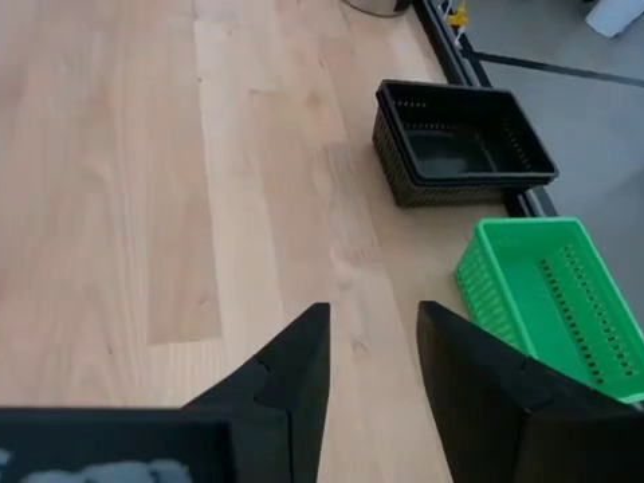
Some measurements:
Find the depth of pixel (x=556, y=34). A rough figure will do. 250 centimetres
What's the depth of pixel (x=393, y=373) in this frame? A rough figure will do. 32 centimetres
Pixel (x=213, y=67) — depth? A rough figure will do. 43 centimetres
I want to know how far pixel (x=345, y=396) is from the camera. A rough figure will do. 30 centimetres
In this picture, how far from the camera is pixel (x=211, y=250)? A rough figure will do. 33 centimetres
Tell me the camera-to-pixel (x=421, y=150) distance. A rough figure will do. 44 centimetres
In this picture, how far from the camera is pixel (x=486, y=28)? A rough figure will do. 228 centimetres
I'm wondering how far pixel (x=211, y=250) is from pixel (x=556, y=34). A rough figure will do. 287 centimetres
